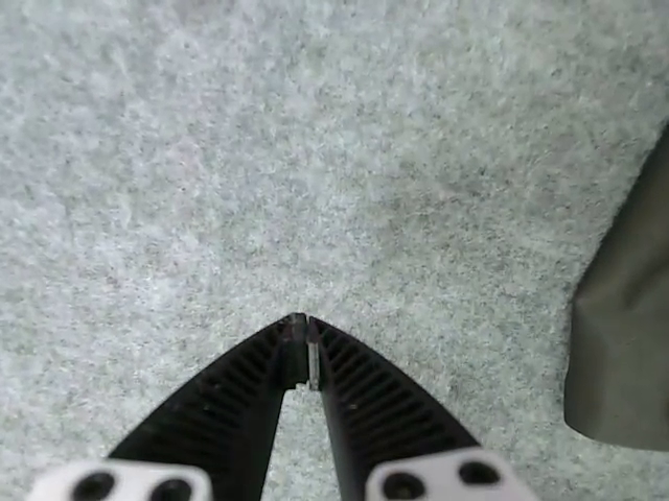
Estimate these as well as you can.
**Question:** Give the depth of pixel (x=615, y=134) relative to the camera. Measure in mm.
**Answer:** approximately 147mm

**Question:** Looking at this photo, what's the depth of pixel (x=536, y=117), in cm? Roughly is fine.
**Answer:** approximately 15cm

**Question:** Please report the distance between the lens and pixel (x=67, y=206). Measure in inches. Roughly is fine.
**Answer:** approximately 6in

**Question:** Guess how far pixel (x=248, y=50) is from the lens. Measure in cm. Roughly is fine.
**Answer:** approximately 14cm

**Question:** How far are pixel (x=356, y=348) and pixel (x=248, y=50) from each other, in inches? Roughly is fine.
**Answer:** approximately 4in

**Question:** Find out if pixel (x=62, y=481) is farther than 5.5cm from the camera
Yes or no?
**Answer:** yes

